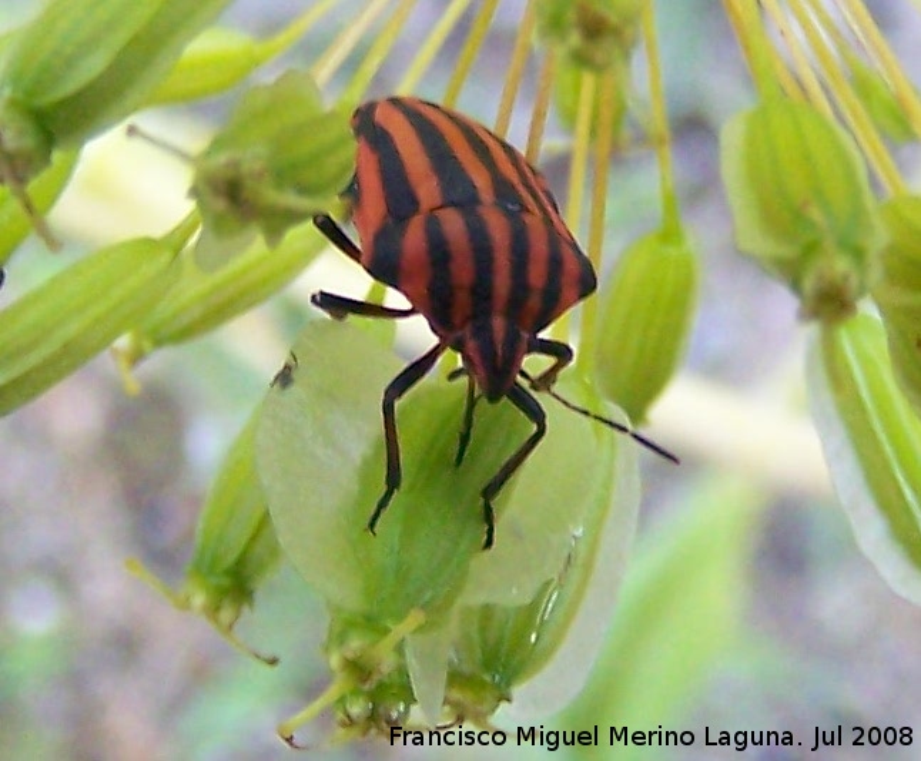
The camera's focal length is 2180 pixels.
**please estimate depth for the red and black striped insect
A rough figure will do.**
6 centimeters

**What's the depth of the green seed pod at (556, 609) in this frame? A rough figure will do.**
6 centimeters

**Measured side to side, is the red and black striped insect larger than 1.7 centimeters?**
no

